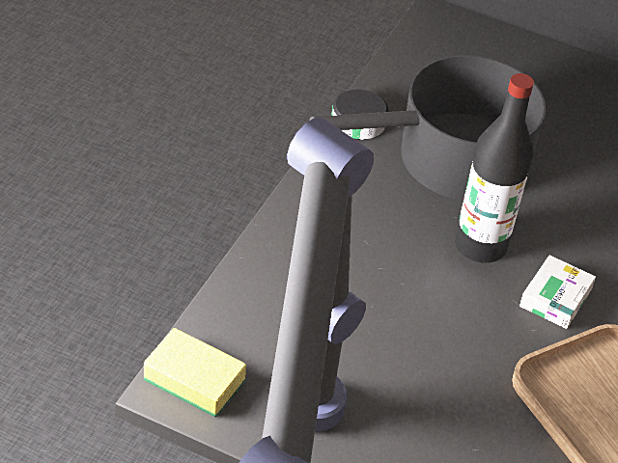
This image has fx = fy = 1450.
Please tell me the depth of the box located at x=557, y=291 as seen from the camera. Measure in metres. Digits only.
1.98
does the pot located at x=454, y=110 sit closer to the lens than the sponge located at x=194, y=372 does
No.
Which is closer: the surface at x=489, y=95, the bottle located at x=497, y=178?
bottle located at x=497, y=178
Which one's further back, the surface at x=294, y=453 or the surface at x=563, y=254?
surface at x=563, y=254
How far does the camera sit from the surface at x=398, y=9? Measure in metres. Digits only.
3.68
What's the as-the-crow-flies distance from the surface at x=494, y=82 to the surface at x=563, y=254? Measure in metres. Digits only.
0.30
